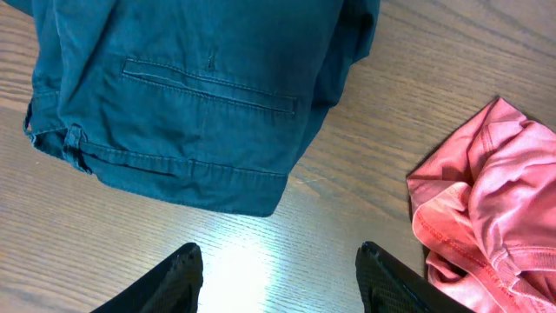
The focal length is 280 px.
The left/right displacement of the red cloth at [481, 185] relative to the tool tip is 19 cm to the right.
Along the camera's viewing axis, the red cloth is 26 cm out.
